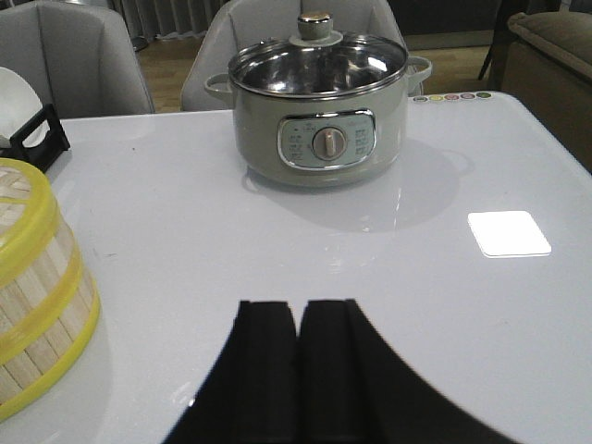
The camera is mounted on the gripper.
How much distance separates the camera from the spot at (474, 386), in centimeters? Its depth is about 37.4 centimeters.
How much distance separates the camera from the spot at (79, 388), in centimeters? Its depth is about 39.9 centimeters.
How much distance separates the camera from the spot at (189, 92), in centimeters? Its depth is about 89.5 centimeters.
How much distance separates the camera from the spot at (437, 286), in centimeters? Its depth is about 46.1 centimeters.
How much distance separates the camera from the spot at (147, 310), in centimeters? Its depth is about 46.6 centimeters.
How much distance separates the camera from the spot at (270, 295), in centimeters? Its depth is about 46.6 centimeters.
